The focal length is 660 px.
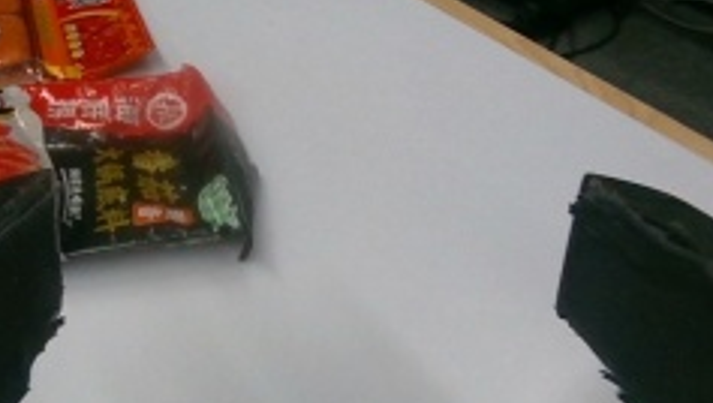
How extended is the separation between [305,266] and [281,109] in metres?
0.14

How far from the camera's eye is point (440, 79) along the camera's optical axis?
0.49 meters

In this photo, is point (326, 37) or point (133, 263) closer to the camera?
point (133, 263)

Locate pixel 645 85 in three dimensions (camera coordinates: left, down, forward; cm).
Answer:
(-67.5, -27.8, 168.2)

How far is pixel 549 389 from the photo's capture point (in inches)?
12.83

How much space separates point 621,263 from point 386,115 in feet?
1.22

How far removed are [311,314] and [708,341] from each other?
0.878 feet

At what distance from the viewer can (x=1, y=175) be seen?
1.062ft

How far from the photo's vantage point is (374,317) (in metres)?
0.34

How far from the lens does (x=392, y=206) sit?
39.7 centimetres

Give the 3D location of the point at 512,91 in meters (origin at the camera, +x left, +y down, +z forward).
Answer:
(-0.109, -0.079, 0.493)

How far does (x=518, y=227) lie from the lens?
0.40m

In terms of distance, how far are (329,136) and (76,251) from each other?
0.18m

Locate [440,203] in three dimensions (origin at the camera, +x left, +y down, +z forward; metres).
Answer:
(-0.048, 0.001, 0.403)

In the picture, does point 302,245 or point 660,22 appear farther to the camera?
point 660,22

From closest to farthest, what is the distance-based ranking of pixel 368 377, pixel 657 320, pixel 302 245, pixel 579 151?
1. pixel 657 320
2. pixel 368 377
3. pixel 302 245
4. pixel 579 151

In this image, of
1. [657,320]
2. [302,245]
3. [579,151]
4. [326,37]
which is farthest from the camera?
[326,37]

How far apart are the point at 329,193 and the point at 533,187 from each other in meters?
0.13

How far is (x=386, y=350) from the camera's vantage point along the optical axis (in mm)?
327

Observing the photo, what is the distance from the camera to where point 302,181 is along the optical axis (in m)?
0.40

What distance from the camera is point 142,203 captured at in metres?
0.34

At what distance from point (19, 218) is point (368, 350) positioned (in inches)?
10.43

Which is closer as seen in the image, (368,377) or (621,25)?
(368,377)
